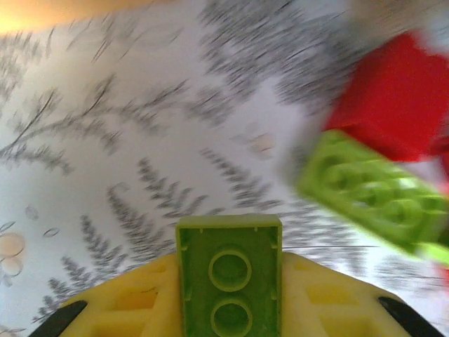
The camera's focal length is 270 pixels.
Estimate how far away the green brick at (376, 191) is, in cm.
11.6
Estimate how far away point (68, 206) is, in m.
0.12
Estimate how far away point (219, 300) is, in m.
0.08
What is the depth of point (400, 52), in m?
0.10
